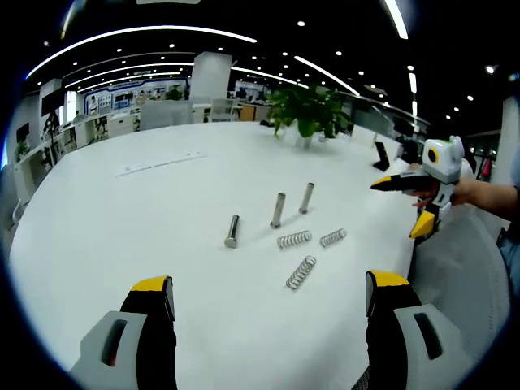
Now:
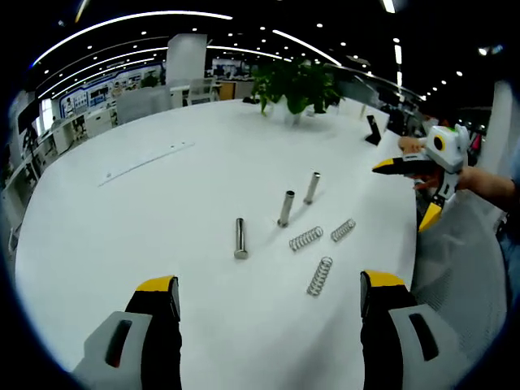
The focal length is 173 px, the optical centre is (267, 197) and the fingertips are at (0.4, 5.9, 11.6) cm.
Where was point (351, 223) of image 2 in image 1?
[342, 233]
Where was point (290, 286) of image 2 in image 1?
[271, 277]
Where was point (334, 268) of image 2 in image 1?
[318, 268]
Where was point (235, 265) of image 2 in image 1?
[223, 252]
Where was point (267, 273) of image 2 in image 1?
[252, 263]
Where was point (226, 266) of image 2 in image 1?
[214, 253]
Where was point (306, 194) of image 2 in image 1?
[302, 203]
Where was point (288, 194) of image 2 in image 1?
[280, 196]
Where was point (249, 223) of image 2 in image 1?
[244, 221]
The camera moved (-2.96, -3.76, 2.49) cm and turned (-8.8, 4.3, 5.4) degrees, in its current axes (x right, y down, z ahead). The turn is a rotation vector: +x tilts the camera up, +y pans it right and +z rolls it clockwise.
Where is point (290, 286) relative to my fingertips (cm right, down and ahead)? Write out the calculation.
Same point in image 1: (271, 277)
Lens distortion: too large to triangulate
Depth ≈ 18.1 cm
Right of the camera ≈ 2.7 cm
Down from the camera ≈ 10.3 cm
From the fingertips = (right, down, depth) − fingertips = (2.7, 10.3, 18.1) − (0.4, 5.9, 11.6) = (2.3, 4.4, 6.5) cm
Would closing now pinch that exact spot? no
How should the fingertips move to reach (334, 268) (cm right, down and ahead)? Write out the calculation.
Same point in image 1: (318, 268)
Lens distortion: large, but it has little effect on this depth
With the camera's turn undone = (318, 268) rotated by (8.8, -4.3, -5.4) degrees = (307, 233)
Parallax in y = 233 − 268 = -35 px
Pixels from centre = 233 − 197 = 36 px
Depth = (focal length × move down − pixels from centre × move ahead) / parallax = (173 × (-3.76) − 36 × 2.49) / (-35) = (-650.48 − 89.64) / (-35) = -740.12 / (-35) = 21.1 cm
Right of the camera ≈ 9.2 cm
Down from the camera ≈ 9.7 cm
From the fingertips = (right, down, depth) − fingertips = (9.2, 9.7, 21.1) − (0.4, 5.9, 11.6) = (8.8, 3.8, 9.5) cm
Would closing now pinch that exact spot? no
